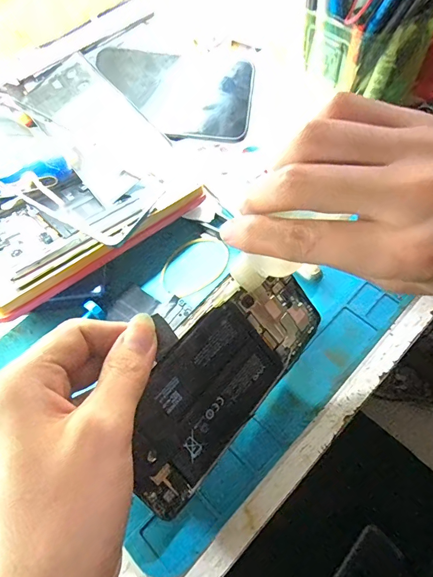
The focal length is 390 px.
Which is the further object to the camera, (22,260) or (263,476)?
(22,260)

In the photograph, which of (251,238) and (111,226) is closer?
(251,238)

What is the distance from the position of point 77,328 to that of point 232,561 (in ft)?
0.500

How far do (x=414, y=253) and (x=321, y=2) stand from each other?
0.239 m

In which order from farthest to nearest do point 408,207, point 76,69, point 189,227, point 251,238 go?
point 76,69, point 189,227, point 251,238, point 408,207

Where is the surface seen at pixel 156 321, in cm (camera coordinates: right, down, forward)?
(-3.3, 1.8, 21.4)

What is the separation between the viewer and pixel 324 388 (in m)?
0.256

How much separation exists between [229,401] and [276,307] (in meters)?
0.068

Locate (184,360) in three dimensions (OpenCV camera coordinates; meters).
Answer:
(-0.018, 0.040, 0.216)

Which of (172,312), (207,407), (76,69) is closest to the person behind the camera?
(207,407)

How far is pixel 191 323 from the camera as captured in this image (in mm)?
223

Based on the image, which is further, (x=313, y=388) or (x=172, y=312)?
(x=172, y=312)

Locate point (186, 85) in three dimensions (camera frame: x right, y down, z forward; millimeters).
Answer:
(-28, -187, 359)

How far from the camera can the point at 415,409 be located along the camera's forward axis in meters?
1.071

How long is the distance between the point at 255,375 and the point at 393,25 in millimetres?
256

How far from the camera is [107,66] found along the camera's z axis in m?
0.356

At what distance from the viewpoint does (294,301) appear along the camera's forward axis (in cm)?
26.3

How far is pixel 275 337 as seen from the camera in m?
0.251

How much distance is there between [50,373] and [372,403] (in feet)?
3.571

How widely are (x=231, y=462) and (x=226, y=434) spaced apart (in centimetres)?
2.6

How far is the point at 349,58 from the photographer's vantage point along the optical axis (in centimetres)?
29.2

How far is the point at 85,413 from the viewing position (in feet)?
0.513

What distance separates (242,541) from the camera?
217 millimetres
